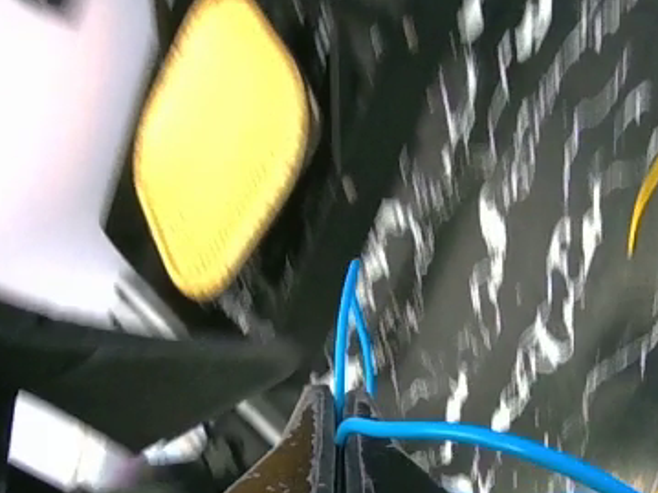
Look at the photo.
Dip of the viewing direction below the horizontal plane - 44°
